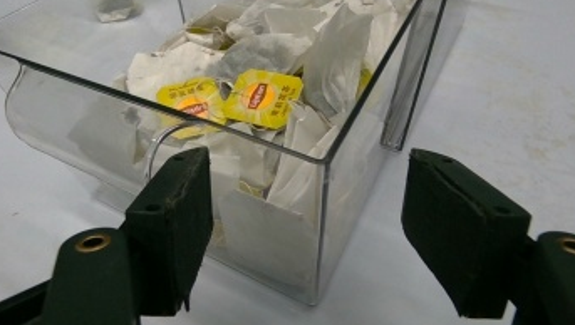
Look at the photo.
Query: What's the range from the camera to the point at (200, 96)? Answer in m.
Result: That's 0.169 metres.
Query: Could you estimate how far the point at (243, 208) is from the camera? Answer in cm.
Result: I'd say 10.7 centimetres.
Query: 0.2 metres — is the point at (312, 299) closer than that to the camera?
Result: Yes.
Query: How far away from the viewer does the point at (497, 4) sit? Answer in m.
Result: About 0.356 metres from the camera.
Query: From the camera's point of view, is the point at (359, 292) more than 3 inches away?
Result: Yes.
